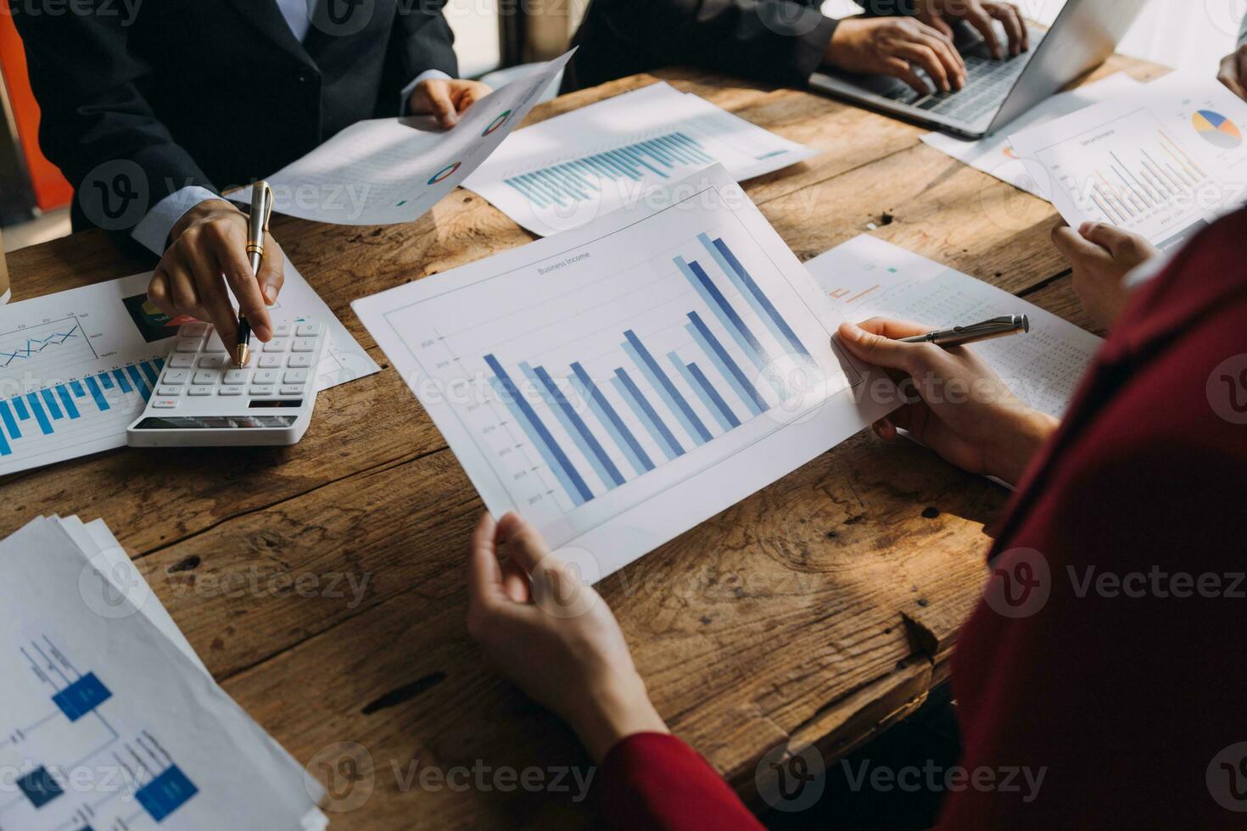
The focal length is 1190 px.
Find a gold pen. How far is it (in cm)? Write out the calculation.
Location: (254, 254)
Opposite edges: (239, 364), (262, 180)
Span in pixels = sqrt((262 - 239)^2 + (364 - 180)^2) = 185 px
Physical span: about 12.9 cm
Distance = focal length * physical span / span in pixels = 1190 * 12.9 / 185 = 83.0 cm
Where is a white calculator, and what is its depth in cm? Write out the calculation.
Location: (233, 390)
Opposite edges: (126, 430), (318, 363)
Span in pixels = sqrt((318 - 126)^2 + (430 - 363)^2) = 203 px
Physical span: about 12.9 cm
Distance = focal length * physical span / span in pixels = 1190 * 12.9 / 203 = 75.6 cm
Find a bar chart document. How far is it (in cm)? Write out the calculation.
Location: (631, 368)
Opposite edges: (411, 382), (886, 379)
Span in pixels = sqrt((886 - 411)^2 + (382 - 379)^2) = 475 px
Physical span: about 29.0 cm
Distance = focal length * physical span / span in pixels = 1190 * 29.0 / 475 = 72.7 cm
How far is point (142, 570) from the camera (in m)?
0.673
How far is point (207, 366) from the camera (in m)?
0.773
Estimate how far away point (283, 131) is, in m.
1.142
